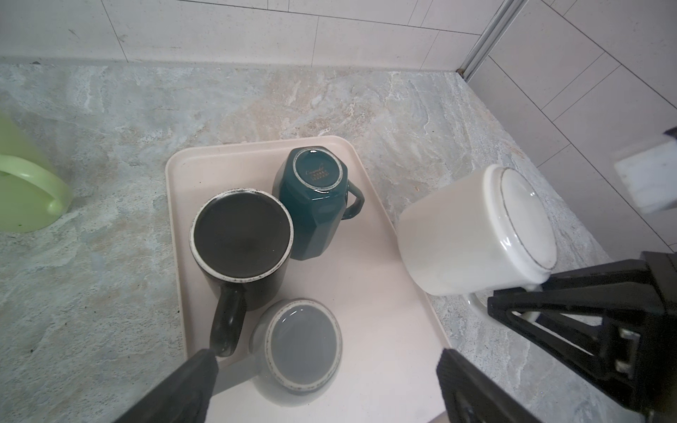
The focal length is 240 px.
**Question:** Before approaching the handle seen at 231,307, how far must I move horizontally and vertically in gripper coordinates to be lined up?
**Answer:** You'd move 7.1 cm to the left and 4.2 cm down.

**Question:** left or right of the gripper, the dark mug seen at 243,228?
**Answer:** Left for the dark mug seen at 243,228.

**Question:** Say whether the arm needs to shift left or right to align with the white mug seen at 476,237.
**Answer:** Looks like right.

